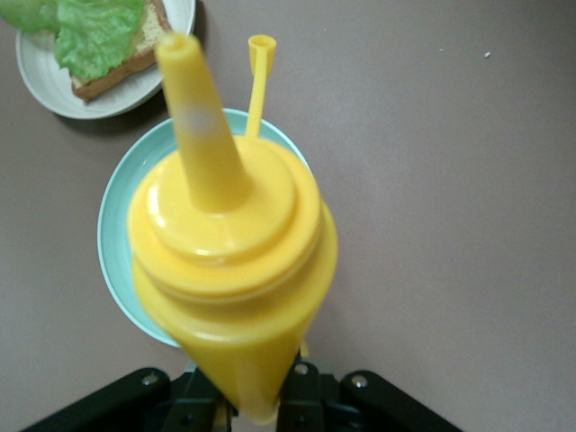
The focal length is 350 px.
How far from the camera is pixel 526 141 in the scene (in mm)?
265

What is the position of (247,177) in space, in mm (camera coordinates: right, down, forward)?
(-8, -7, 62)

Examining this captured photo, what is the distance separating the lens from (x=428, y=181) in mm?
276

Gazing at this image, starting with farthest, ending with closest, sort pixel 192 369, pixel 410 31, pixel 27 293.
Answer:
1. pixel 27 293
2. pixel 410 31
3. pixel 192 369

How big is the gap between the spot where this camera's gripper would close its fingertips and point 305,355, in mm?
116

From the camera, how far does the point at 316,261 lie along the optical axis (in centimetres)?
6.8

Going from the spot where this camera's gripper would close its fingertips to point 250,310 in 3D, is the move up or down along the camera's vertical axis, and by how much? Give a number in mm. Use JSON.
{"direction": "up", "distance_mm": 43}

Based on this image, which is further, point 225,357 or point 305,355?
point 305,355

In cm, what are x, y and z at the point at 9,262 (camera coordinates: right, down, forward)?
(-28.9, 4.6, 35.5)

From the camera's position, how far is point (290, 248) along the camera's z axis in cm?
6.1

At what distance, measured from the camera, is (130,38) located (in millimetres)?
316

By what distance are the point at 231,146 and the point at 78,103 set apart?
1.216 ft

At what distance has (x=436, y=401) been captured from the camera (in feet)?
0.836

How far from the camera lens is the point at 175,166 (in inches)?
2.58

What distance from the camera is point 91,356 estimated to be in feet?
1.053

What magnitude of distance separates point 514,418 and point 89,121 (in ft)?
1.478

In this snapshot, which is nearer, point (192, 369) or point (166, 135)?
point (192, 369)

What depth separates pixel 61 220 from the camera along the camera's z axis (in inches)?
13.67

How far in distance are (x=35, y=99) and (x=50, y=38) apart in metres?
0.066

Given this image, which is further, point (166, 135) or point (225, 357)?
point (166, 135)

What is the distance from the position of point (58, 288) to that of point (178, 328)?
34.9 cm

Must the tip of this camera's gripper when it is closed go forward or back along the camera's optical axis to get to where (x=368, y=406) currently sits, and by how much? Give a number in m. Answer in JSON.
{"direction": "back", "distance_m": 0.065}

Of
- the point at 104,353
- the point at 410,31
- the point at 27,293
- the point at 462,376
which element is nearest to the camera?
the point at 462,376

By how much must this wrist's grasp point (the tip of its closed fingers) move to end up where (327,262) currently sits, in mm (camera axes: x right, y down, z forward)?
(18, -51, -92)

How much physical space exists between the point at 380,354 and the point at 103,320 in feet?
0.823

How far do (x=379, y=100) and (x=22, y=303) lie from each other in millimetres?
394

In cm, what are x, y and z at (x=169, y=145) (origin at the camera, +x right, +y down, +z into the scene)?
(-10.9, -6.5, 31.3)
